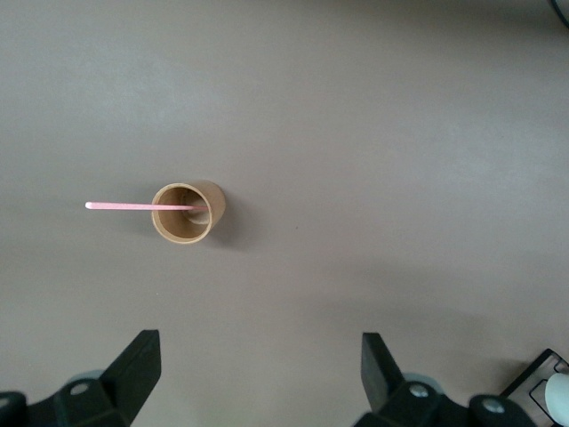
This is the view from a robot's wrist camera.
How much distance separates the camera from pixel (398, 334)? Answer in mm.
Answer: 621 millimeters.
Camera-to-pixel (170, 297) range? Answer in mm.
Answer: 597 millimeters.
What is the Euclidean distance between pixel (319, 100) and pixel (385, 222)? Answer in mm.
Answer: 231 millimeters.
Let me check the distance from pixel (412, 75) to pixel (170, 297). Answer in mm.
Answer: 550 millimeters.
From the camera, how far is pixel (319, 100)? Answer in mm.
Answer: 555 millimeters.
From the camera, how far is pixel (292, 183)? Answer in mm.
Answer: 573 millimeters.
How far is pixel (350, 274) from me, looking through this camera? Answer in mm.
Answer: 601 millimeters.
